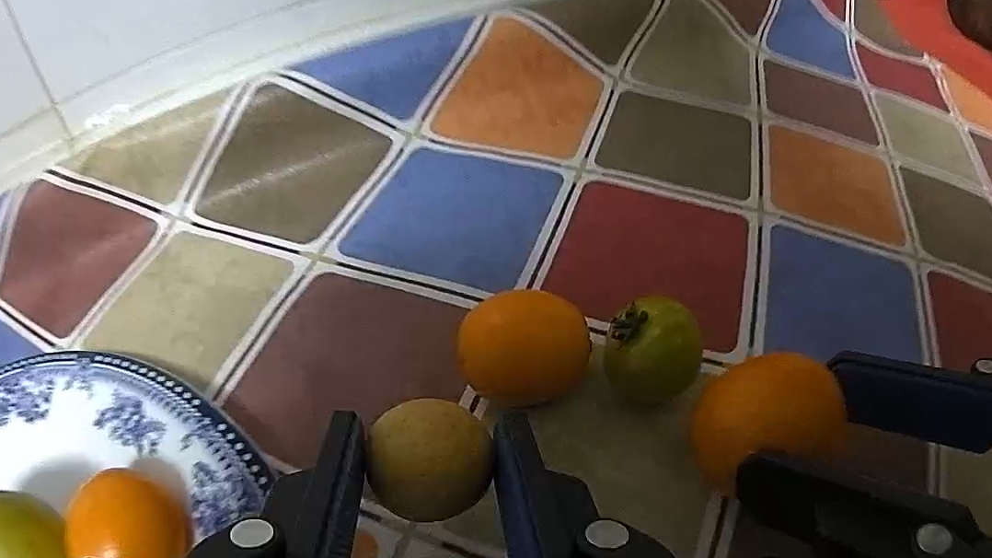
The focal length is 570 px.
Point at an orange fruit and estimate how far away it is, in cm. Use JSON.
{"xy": [129, 521], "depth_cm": 11.7}
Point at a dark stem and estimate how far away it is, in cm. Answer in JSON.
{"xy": [628, 322], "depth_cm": 14.3}
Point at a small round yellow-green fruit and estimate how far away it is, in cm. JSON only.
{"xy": [431, 459], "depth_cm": 11.2}
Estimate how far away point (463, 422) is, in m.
0.118
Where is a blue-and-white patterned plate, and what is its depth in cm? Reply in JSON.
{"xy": [132, 415], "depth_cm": 15.6}
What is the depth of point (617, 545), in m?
0.075
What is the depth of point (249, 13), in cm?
22.2
